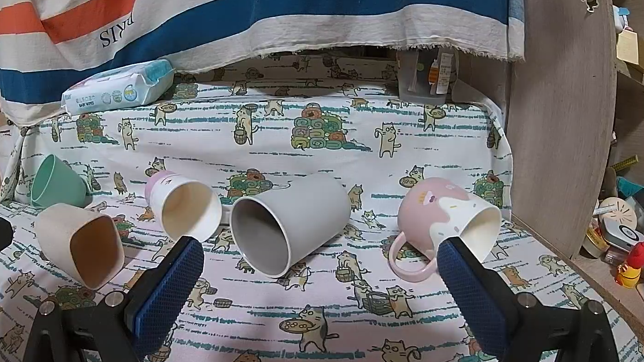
Moving the pink mug the least distance sideways to touch a side border, which border, right or left, would it touch?
a. left b. right
Answer:
b
Suppose the picture is reflected across a vertical line. Would the white cup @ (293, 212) then sit to the right or left of the pink mug?
a. left b. right
Answer:
b
